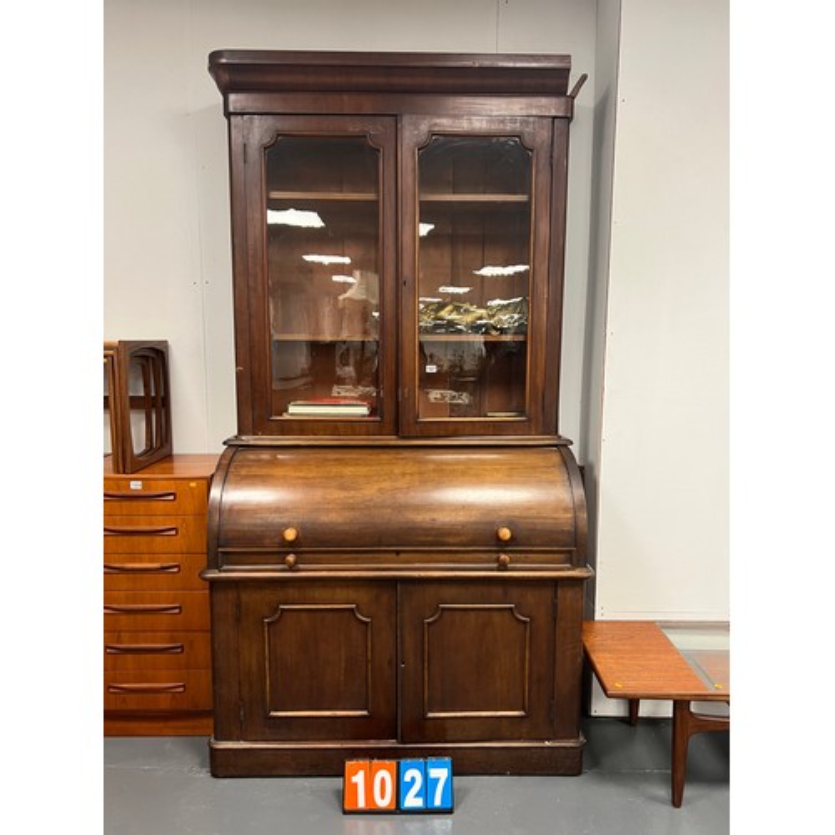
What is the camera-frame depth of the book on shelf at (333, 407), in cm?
216.6
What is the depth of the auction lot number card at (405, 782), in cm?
192.4
